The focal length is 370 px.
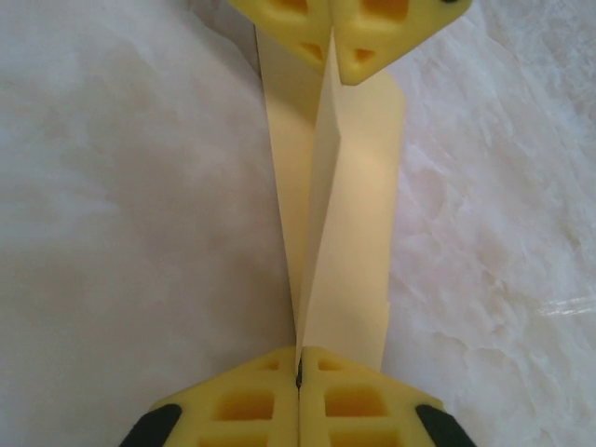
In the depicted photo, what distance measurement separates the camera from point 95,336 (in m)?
0.09

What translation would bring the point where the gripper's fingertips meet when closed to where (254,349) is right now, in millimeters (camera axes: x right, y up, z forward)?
(-14, -1, 16)

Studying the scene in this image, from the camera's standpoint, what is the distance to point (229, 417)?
7.0cm

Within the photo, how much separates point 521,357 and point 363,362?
91 mm

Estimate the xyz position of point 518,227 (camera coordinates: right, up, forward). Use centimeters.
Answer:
(11.7, 0.0, 19.3)

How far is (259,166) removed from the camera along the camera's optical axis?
0.418 feet

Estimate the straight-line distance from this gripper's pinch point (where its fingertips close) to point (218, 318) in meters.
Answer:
0.03

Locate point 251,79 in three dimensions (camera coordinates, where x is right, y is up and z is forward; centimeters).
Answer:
(-1.7, 5.5, 13.7)

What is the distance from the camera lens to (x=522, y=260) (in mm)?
187

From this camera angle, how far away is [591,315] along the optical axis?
0.20m

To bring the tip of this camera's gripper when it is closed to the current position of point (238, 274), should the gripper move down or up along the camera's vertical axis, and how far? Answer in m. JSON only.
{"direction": "up", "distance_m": 0.021}

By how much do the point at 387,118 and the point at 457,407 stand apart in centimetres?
12.2

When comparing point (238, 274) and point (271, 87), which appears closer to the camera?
point (238, 274)

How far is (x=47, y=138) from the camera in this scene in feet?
0.32

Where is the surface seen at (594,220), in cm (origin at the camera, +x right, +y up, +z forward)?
(19.4, 0.5, 23.7)

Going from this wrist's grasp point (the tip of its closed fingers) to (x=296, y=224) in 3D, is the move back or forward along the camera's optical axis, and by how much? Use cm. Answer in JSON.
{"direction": "forward", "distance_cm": 3.4}

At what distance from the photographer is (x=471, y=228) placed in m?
0.17

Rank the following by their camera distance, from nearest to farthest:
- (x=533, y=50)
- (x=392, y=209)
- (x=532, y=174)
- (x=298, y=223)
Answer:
(x=298, y=223), (x=392, y=209), (x=532, y=174), (x=533, y=50)

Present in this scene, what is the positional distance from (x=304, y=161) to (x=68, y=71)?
0.260 feet

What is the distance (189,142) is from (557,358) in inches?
7.70

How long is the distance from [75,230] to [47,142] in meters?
0.03

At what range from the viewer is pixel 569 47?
302mm

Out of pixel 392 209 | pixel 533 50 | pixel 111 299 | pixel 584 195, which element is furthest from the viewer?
pixel 533 50

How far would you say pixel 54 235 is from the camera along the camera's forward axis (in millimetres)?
93

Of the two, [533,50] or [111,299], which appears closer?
[111,299]

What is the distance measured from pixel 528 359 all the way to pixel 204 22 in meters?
0.20

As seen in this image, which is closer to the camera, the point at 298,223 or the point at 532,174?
the point at 298,223
